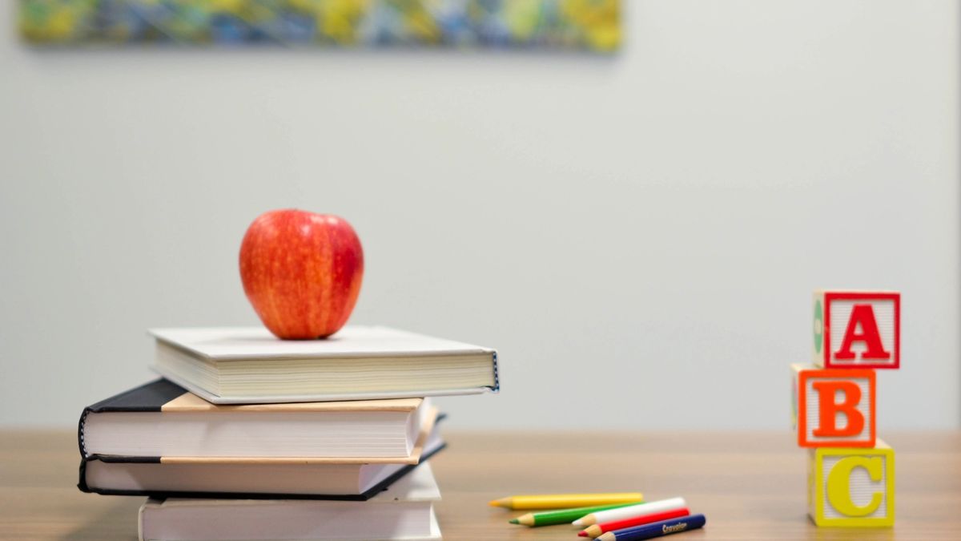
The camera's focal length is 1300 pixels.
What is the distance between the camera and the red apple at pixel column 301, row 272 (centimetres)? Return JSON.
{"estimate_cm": 84.2}

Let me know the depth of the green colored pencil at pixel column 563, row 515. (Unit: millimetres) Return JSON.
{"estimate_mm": 754}

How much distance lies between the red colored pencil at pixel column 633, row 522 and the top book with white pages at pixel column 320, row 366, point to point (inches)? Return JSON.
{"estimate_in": 7.7}

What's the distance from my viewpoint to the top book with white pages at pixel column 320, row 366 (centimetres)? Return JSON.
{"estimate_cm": 73.0}

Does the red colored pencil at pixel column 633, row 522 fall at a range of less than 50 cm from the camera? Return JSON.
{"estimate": false}

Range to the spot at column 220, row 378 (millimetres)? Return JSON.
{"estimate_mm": 717}

